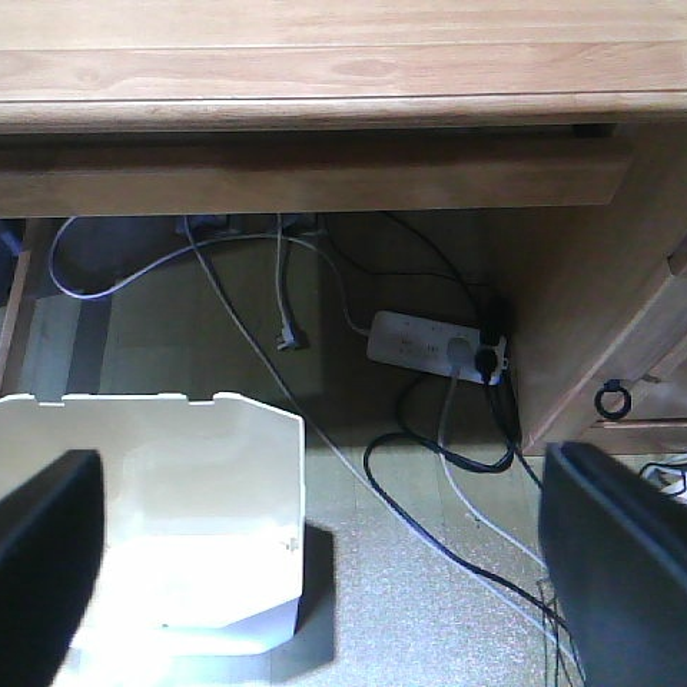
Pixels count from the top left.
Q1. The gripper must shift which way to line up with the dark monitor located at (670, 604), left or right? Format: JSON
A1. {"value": "right"}

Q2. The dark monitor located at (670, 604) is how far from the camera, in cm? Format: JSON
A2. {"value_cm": 8.2}

